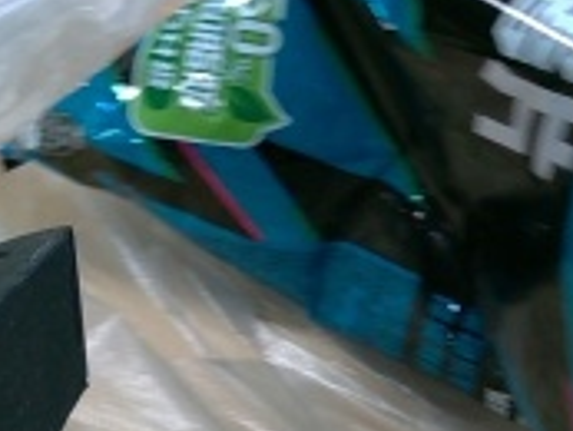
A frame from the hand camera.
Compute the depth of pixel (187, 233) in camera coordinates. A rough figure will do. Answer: About 189 mm.
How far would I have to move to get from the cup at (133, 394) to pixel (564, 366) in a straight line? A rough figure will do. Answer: I'd need a view that shows the cup, and this one doesn't.
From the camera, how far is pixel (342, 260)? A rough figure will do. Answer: I'd estimate 188 mm.
